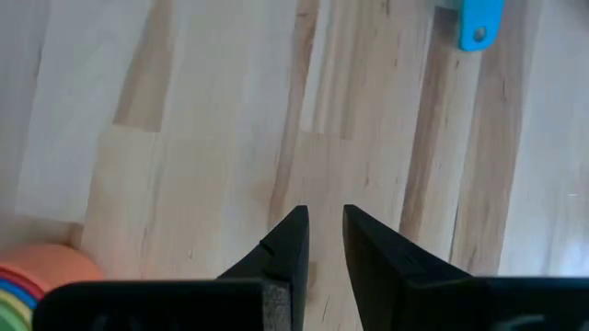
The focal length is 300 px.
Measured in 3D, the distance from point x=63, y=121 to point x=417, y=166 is 252 mm.
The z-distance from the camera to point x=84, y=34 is 200 mm.
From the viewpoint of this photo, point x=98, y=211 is 201 mm away.
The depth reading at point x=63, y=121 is 199 mm.
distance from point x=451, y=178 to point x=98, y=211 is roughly 257 mm
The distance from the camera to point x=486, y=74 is 234 mm.
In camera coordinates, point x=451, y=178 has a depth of 231 mm.
